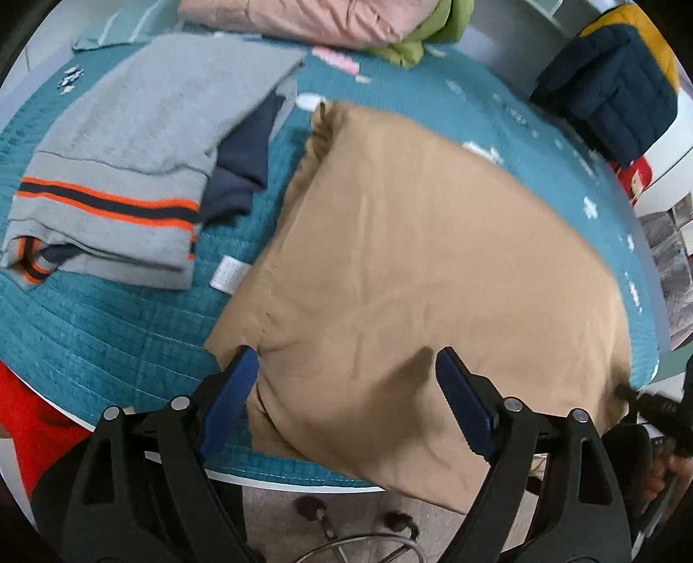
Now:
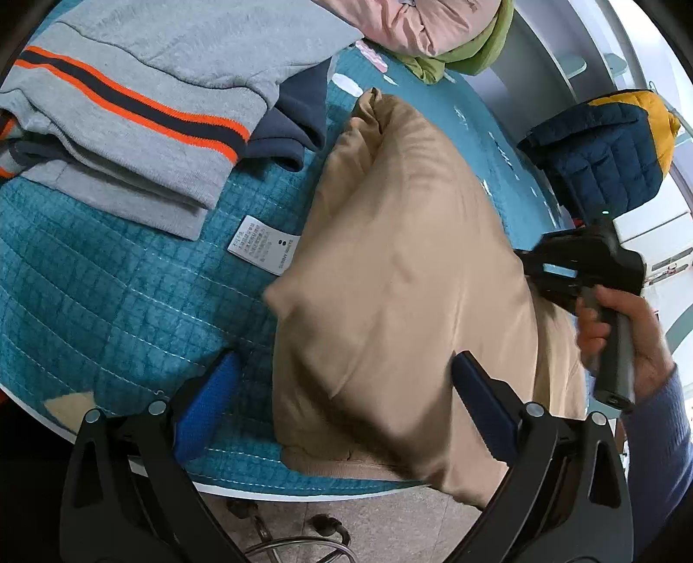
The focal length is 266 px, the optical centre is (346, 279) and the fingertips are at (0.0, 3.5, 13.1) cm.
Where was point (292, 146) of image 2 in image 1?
[236, 199]
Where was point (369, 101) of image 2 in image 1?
[320, 116]
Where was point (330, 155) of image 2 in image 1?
[289, 183]
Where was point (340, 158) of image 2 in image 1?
[294, 185]
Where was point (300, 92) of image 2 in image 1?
[243, 143]
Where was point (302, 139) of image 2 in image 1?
[249, 187]
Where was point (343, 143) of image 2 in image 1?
[299, 169]
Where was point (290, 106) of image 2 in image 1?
[232, 163]
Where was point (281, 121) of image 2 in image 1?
[222, 181]
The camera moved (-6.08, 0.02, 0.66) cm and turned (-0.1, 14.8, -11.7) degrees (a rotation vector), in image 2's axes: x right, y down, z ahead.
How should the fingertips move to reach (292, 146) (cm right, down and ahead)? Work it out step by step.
Match in image 1: (236, 199)
Lens distortion: large, but it has little effect on this depth
Without the rotation = (236, 199) rotated by (0.1, -14.8, 11.7) degrees = (167, 155)
Parallax in x = 167 - 292 = -125 px
Pixels from centre = 167 - 346 = -179 px
Depth = (focal length * move right - pixels from centre * move ahead) / parallax = (266 * (-6.08) - (-179) * 0.66) / (-125) = (-1617.28 - (-118.14)) / (-125) = -1499.14 / (-125) = 12.0 cm
Right of the camera ≈ -2.8 cm
Down from the camera ≈ -6.7 cm
Offset = (right, down, depth) - fingertips = (-2.8, -6.7, 12.0) - (0.0, 3.5, 13.1) = (-2.8, -10.2, -1.1) cm
Would the fingertips close on that exact spot? no
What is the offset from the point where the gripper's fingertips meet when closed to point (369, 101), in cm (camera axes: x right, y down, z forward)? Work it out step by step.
Match in image 1: (320, 116)
Lens distortion: large, but it has little effect on this depth
Without the rotation = (320, 116) rotated by (0.1, -14.8, 11.7) degrees = (284, 99)
Parallax in x = 284 - 369 = -85 px
Pixels from centre = 284 - 346 = -62 px
Depth = (focal length * move right - pixels from centre * move ahead) / parallax = (266 * (-6.08) - (-62) * 0.66) / (-85) = (-1617.28 - (-40.92)) / (-85) = -1576.36 / (-85) = 18.5 cm
Right of the camera ≈ 1.9 cm
Down from the camera ≈ -14.9 cm
Offset = (right, down, depth) - fingertips = (1.9, -14.9, 18.5) - (0.0, 3.5, 13.1) = (1.9, -18.4, 5.4) cm
Would the fingertips close on that exact spot? no
